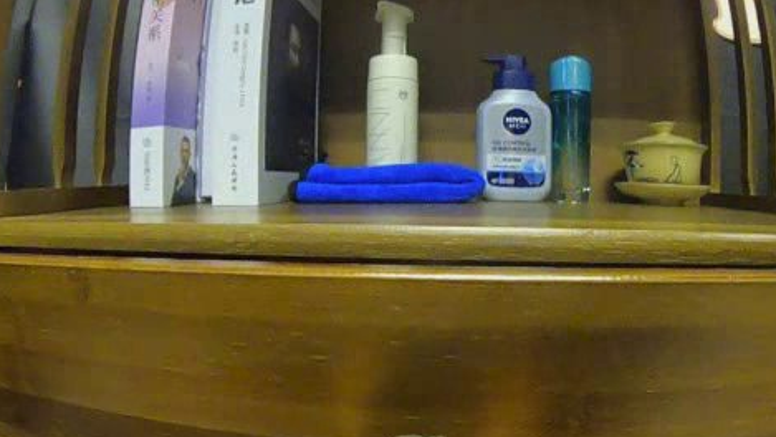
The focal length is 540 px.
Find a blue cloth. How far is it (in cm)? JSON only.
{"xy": [427, 179], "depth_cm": 38.9}
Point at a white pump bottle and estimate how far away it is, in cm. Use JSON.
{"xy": [389, 80], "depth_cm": 42.8}
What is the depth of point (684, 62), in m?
0.51
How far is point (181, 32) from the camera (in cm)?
33.7
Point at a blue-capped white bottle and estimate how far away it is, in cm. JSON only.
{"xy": [515, 113], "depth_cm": 42.3}
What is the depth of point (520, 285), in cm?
15.5
